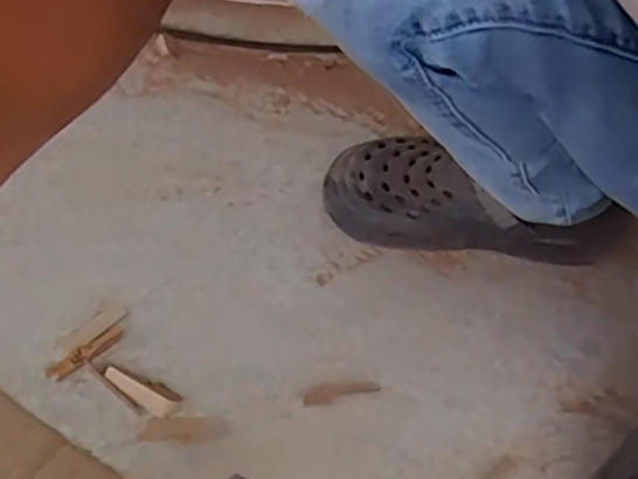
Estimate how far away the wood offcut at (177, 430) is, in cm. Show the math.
Opposite edges: (142, 429), (227, 431)
Real size ≈ 7.2 cm
Size in pixels = √((227 − 142)² + (431 − 429)²) = 85 px
Focal length ≈ 680 px
Depth = focal length × real size / size in pixels = 680 × 7.2 / 85 = 57.6 cm
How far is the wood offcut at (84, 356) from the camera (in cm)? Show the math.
Opposite edges: (48, 377), (123, 328)
Real size ≈ 8.0 cm
Size in pixels = √((123 − 48)² + (377 − 328)²) = 90 px
Depth = focal length × real size / size in pixels = 680 × 8.0 / 90 = 60.4 cm
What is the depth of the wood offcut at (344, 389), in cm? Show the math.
Opposite edges: (303, 403), (378, 384)
Real size ≈ 6.8 cm
Size in pixels = √((378 − 303)² + (403 − 384)²) = 77 px
Depth = focal length × real size / size in pixels = 680 × 6.8 / 77 = 60.1 cm
